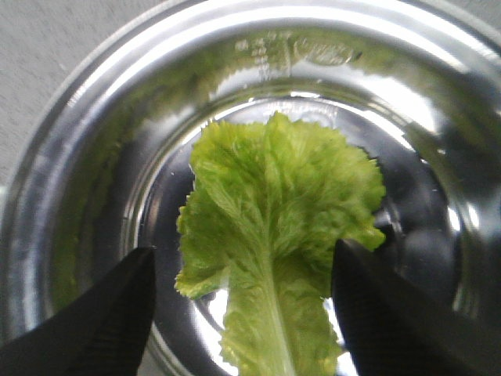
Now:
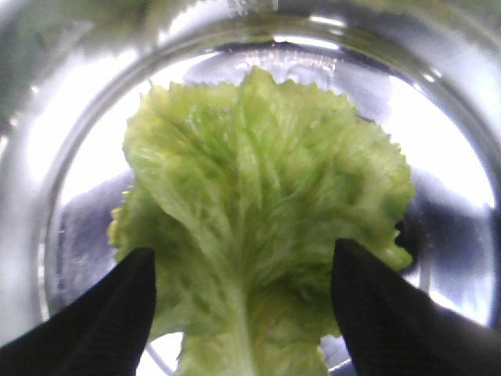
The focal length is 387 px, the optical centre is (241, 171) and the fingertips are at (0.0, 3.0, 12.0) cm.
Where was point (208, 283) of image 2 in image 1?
[246, 253]
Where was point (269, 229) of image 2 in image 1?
[287, 216]
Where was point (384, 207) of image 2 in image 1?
[365, 202]
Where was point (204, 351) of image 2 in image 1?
[244, 301]
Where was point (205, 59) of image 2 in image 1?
[242, 107]
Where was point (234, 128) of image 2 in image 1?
[263, 151]
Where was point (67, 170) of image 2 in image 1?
[149, 180]
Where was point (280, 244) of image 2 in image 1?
[294, 225]
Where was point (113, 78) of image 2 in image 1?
[181, 122]
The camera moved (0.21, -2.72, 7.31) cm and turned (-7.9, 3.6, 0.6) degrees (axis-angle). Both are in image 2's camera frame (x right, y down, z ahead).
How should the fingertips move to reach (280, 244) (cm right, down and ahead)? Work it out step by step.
In image 1: (294, 225)
Lens distortion: small
Corrected for the turn = (294, 225) rotated by (7.9, -3.6, -0.6) degrees = (269, 171)
Shift in y = 171 − 244 = -73 px
Pixels from centre = 171 − 171 = 0 px
Depth = (focal length × move down − pixels from centre × move ahead) ÷ shift = (387 × (-2.72) − 0 × 7.31) ÷ (-73) = (-1052.64 − 0) ÷ (-73) = -1052.64 ÷ (-73) = 14.4 cm
Right of the camera = (x − centre x) × depth ÷ focal length = (280 − 241) × 14.4 ÷ 387 = 1.5 cm
Down from the camera = (y − centre y) × depth ÷ focal length = (244 − 171) × 14.4 ÷ 387 = 2.7 cm
Offset = (right, down, depth) − fingertips = (1.5, 2.7, 14.4) − (0.0, 3.0, 12.0) = (1.5, -0.3, 2.4) cm
Would closing now pinch that exact spot? no
